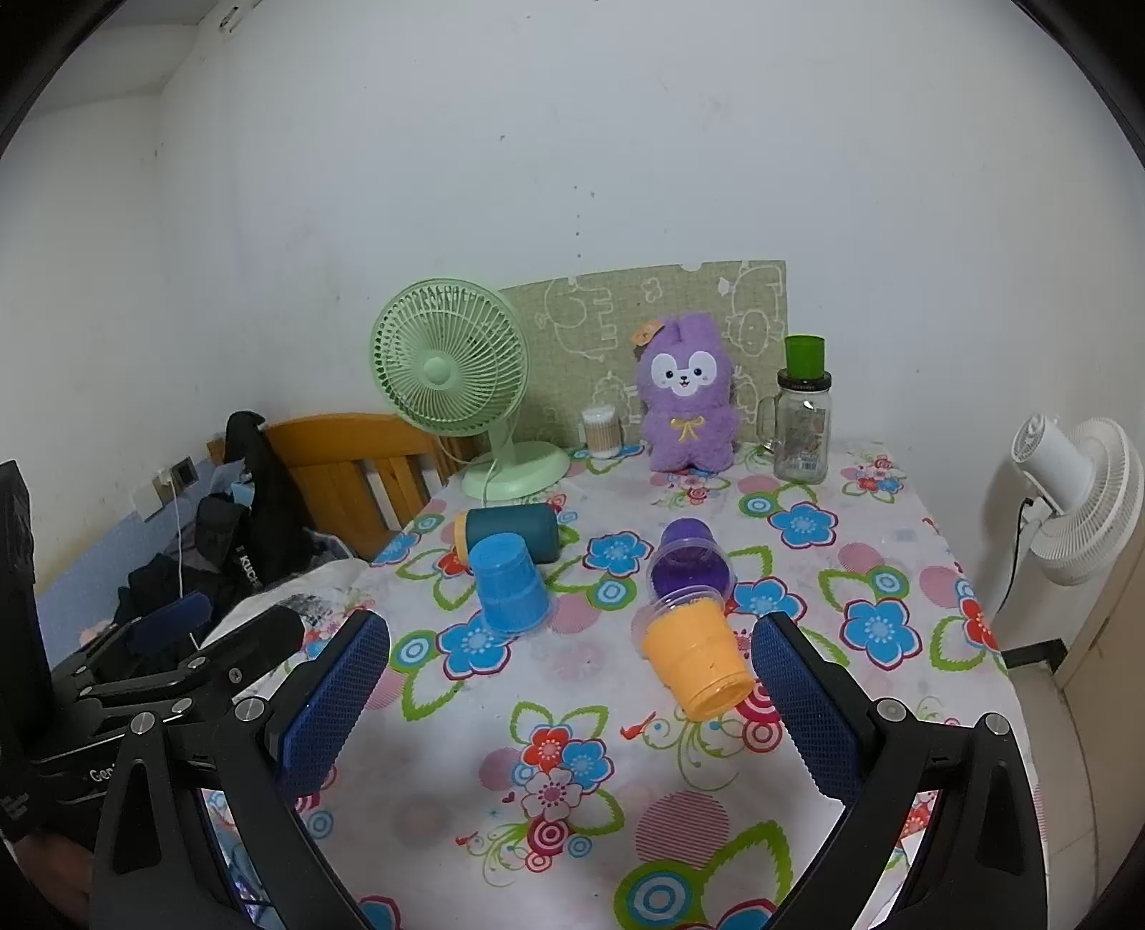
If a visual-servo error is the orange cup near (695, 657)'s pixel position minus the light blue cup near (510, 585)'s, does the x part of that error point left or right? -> right
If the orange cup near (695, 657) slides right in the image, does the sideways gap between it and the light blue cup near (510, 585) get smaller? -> no
